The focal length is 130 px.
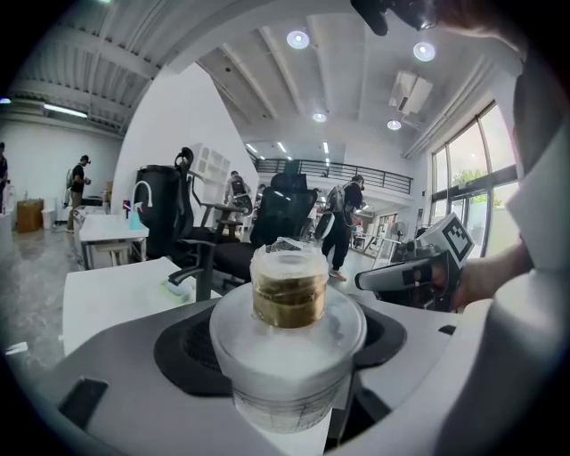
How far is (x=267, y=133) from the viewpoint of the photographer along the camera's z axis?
18.891ft

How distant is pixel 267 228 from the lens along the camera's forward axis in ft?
3.75

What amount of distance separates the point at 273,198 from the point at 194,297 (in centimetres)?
100.1

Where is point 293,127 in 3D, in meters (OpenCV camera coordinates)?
(0.474, -4.757, 5.401)

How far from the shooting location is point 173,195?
3.529 ft

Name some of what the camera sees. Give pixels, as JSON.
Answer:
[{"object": "bottle", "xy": [290, 347]}]

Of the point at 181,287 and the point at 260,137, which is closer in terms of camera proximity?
the point at 181,287

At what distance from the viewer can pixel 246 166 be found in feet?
13.12

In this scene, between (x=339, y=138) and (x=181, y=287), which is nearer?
(x=181, y=287)

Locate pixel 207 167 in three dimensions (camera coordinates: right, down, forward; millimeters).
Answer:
(-1640, -1323, 2518)

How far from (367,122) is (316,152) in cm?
264.4

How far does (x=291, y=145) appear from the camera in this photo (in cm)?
575.1

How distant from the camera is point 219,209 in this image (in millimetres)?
984

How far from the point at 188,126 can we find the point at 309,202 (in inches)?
112.66

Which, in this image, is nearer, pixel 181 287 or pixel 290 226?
pixel 181 287

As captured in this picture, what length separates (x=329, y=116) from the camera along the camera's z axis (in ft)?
15.51

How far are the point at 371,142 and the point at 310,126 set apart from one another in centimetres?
287.1

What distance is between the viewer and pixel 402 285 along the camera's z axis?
12.3 centimetres
